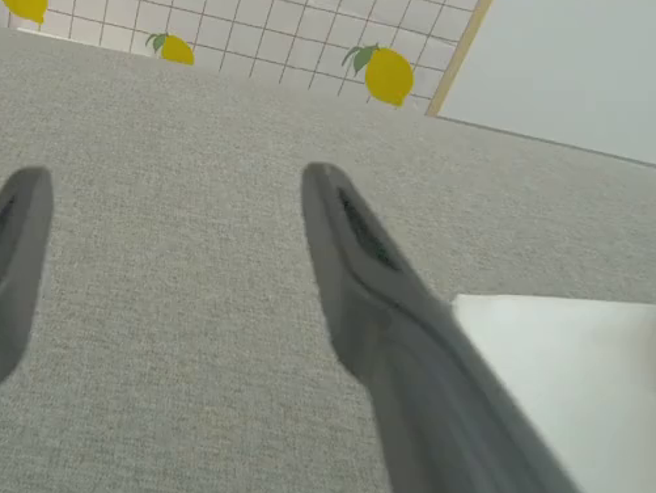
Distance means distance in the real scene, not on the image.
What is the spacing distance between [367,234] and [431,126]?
431mm

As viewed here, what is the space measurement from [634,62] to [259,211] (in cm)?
117.1

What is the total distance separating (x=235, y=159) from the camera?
38.3 cm

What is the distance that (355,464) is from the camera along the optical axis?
0.26 meters

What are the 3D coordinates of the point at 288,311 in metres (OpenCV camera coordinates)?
(-0.018, 0.029, 0.304)

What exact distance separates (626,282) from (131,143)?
0.29 metres

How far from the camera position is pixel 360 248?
104 millimetres

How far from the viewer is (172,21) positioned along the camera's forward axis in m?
0.95

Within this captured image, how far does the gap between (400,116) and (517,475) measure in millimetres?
463

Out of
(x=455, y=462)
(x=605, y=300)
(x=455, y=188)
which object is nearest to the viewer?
(x=455, y=462)

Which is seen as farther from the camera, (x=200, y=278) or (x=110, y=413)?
(x=200, y=278)

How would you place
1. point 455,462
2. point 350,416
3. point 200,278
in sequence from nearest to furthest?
point 455,462 < point 350,416 < point 200,278

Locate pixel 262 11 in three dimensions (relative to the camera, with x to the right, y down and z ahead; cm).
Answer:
(-9.3, -36.1, 96.5)

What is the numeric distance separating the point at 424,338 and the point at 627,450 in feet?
0.85

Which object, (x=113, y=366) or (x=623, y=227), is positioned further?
(x=623, y=227)

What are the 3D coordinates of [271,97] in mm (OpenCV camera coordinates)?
(-39, -109, 472)

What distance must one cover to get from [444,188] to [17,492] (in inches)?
12.41

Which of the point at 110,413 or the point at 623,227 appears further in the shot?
the point at 623,227

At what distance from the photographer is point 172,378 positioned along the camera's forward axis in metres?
0.26

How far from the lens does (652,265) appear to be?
1.470 feet

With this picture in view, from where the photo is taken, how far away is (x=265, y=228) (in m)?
0.34

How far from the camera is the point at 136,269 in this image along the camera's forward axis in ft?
0.95

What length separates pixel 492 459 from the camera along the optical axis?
0.08 metres
